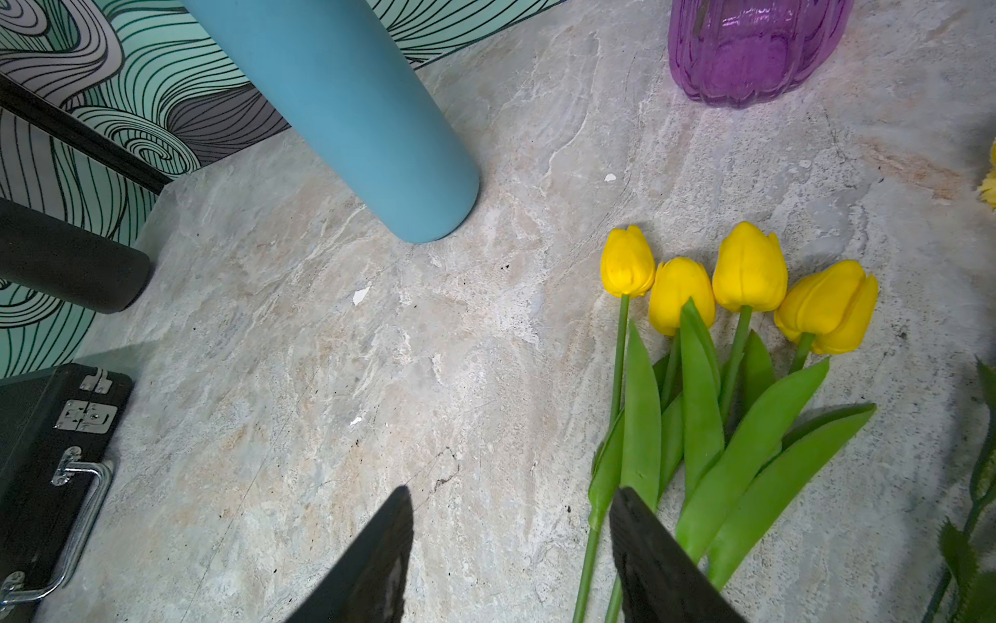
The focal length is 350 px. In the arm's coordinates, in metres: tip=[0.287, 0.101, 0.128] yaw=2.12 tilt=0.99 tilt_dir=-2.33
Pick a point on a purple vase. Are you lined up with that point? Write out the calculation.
Purple vase: at (745, 48)
Spot straight below the gripper: (588, 504)
Offset right in the image ≈ 0.133 m
Offset up in the image ≈ 0.248 m
Image right, in the arm's axes = (cos(yaw), sin(yaw)) = (cos(2.12), sin(2.12)) = (-0.522, 0.853)
Image up, in the arm's axes = (-sin(yaw), cos(yaw)) = (-0.853, -0.522)
Move = offset right × image right + offset up × image up = 0.133 × (-0.522, 0.853) + 0.248 × (-0.853, -0.522) = (-0.281, -0.016) m
Target = tip + move = (0.287, 0.101) + (-0.281, -0.016) = (0.006, 0.085) m
Distance to move = √((-0.281)² + (-0.016)²) = 0.281 m
Lined up (within 0.02 m)? 0.281 ≥ 0.02, so no
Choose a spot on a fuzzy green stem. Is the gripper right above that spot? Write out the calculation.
Fuzzy green stem: at (742, 334)
Spot straight below the gripper: (588, 504)
Offset right in the image ≈ 0.092 m
Offset up in the image ≈ 0.078 m
Image right, in the arm's axes = (cos(yaw), sin(yaw)) = (cos(2.12), sin(2.12)) = (-0.522, 0.853)
Image up, in the arm's axes = (-sin(yaw), cos(yaw)) = (-0.853, -0.522)
Move = offset right × image right + offset up × image up = 0.092 × (-0.522, 0.853) + 0.078 × (-0.853, -0.522) = (-0.115, 0.038) m
Target = tip + move = (0.287, 0.101) + (-0.115, 0.038) = (0.172, 0.139) m
Distance to move = √((-0.115)² + 0.038²) = 0.121 m
Lined up (within 0.02 m)? 0.121 ≥ 0.02, so no
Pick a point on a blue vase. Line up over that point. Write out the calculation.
Blue vase: at (316, 53)
Spot straight below the gripper: (588, 504)
Offset right in the image ≈ -0.111 m
Offset up in the image ≈ 0.221 m
Image right, in the arm's axes = (cos(yaw), sin(yaw)) = (cos(2.12), sin(2.12)) = (-0.522, 0.853)
Image up, in the arm's axes = (-sin(yaw), cos(yaw)) = (-0.853, -0.522)
Move = offset right × image right + offset up × image up = -0.111 × (-0.522, 0.853) + 0.221 × (-0.853, -0.522) = (-0.131, -0.210) m
Target = tip + move = (0.287, 0.101) + (-0.131, -0.210) = (0.156, -0.109) m
Distance to move = √((-0.131)² + (-0.210)²) = 0.248 m
Lined up before moving (within 0.02 m)? 0.248 ≥ 0.02, so no
